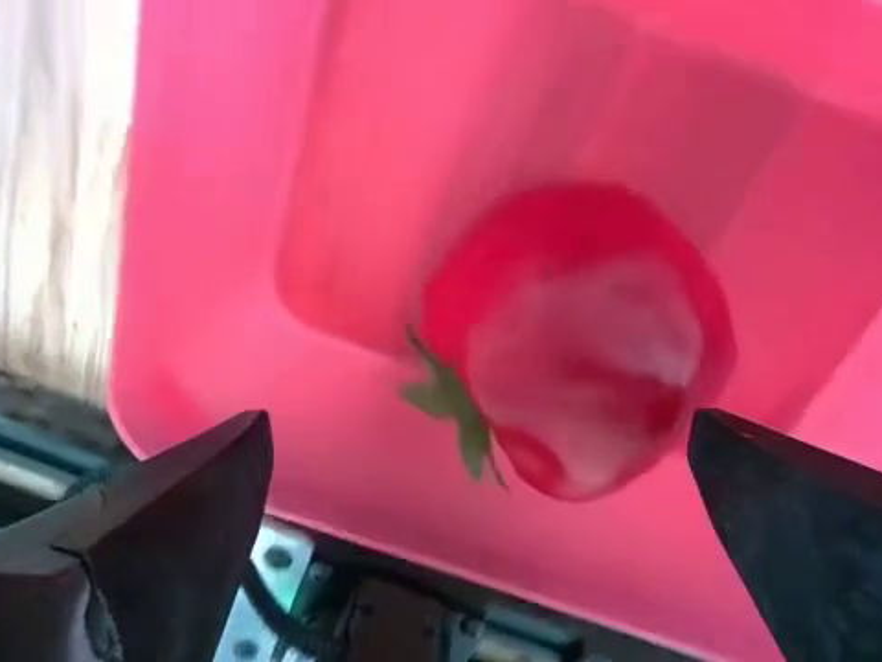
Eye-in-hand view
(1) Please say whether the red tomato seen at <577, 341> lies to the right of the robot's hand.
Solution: Yes
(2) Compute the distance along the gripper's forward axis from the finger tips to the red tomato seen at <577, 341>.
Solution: The red tomato seen at <577, 341> lies ahead of the gripper tips, along the gripper axis, by 2 cm.
